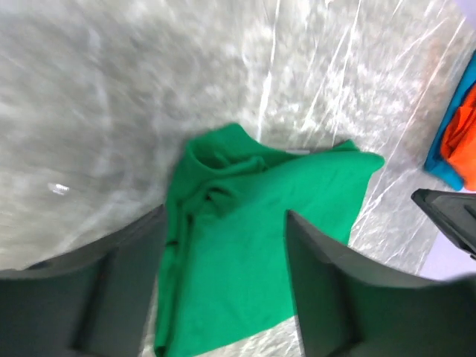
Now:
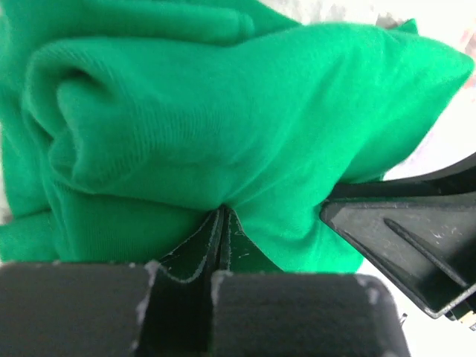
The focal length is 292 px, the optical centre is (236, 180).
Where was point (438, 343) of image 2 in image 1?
out of view
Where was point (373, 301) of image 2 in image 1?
on the gripper
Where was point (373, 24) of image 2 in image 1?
[331, 146]
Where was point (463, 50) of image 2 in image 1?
[394, 149]
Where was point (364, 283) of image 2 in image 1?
on the gripper
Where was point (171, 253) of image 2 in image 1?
on the gripper
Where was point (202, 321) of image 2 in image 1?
on the gripper
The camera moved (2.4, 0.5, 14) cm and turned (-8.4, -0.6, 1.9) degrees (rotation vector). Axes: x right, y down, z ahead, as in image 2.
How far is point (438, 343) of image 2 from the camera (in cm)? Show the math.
In image 1: out of view, so can't triangulate
Depth by eye ≈ 64.9 cm
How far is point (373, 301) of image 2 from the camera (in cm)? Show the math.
In image 1: it moves with the camera, so can't triangulate
Depth by eye ≈ 3.1 cm
